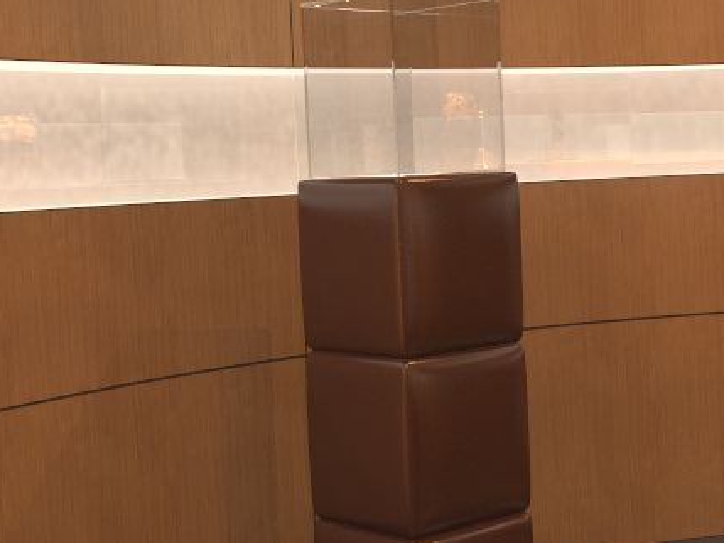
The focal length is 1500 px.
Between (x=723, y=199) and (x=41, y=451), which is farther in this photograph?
(x=723, y=199)

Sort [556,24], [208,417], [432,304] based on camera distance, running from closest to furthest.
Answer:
[432,304], [208,417], [556,24]

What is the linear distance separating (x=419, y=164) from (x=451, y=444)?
764mm

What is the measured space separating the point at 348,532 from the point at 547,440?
1269 millimetres

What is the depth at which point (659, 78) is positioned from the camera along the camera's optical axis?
17.6 feet

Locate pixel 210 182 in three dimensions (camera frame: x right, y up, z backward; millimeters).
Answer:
(-457, 270, -4594)

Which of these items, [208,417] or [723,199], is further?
[723,199]

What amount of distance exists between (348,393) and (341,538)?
1.39ft

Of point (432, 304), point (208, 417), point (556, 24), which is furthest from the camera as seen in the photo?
point (556, 24)

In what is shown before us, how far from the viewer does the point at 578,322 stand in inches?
210

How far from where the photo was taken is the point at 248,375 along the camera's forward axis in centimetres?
470

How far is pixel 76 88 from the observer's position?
13.9ft

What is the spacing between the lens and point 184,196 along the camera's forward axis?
4.53 m

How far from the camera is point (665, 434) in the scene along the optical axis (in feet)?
17.8

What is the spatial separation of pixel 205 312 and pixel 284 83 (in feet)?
2.54

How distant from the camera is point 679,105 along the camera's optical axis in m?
5.37

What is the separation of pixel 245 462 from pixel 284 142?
1007mm

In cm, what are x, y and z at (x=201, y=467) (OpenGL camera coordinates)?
(-48, -59, -459)

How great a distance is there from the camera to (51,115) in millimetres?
4167

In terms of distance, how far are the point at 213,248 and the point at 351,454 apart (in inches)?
32.7

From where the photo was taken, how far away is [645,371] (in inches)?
213

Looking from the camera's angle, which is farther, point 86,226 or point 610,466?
point 610,466

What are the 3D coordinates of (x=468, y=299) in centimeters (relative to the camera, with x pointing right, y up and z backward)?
(29, -8, -410)
